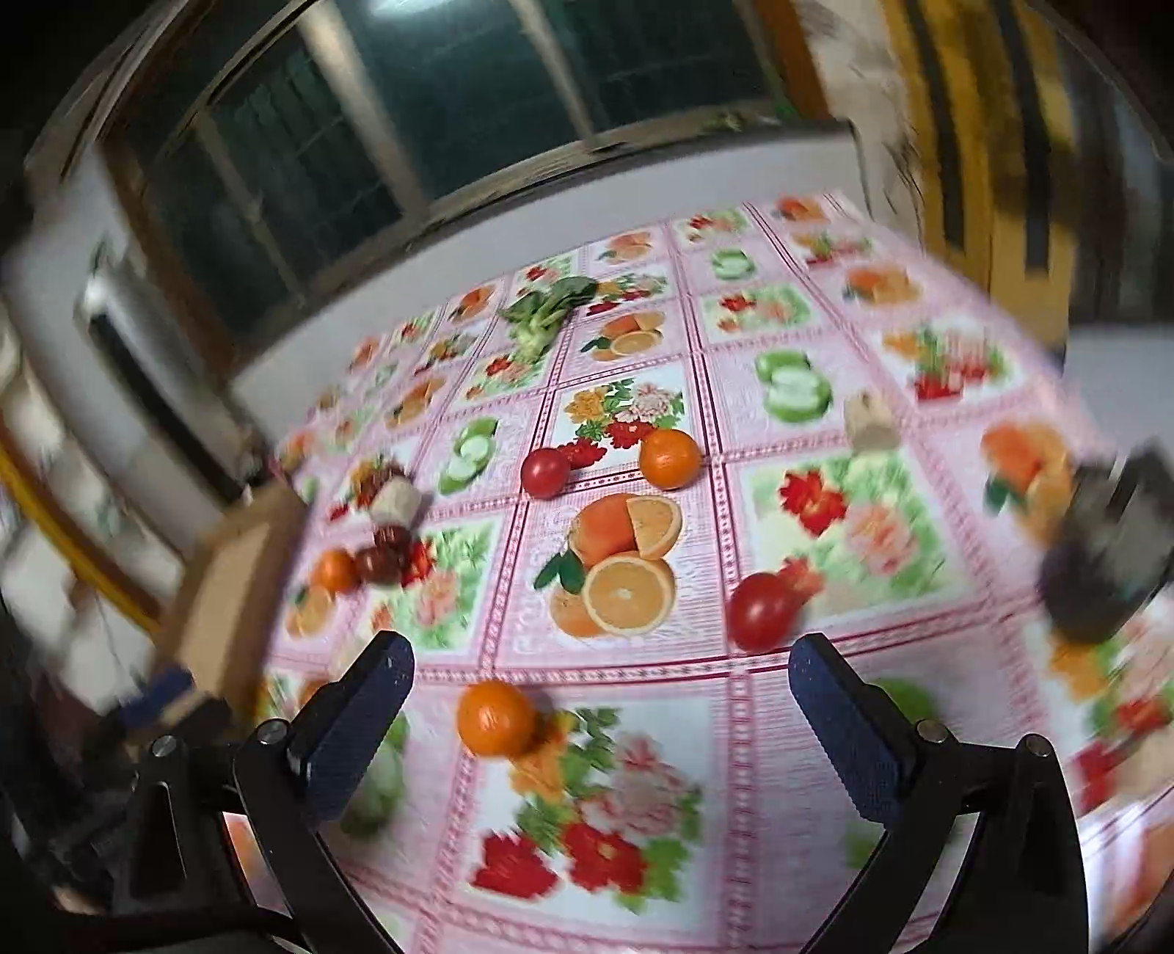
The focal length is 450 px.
### Estimate depth: the small orange fruit near (x=495, y=713). In centimetres, please.
16.7

### Judging by the image, how wide do you think the tomato near (x=544, y=468) is (centimetres)?
2.9

### Say the depth of the tomato near (x=544, y=468). In centimetres, please.
26.9

### Not the pixel distance, the real one: how far is the tomato near (x=544, y=468) from the small orange fruit near (x=495, y=713) (centimetres)?
14.8

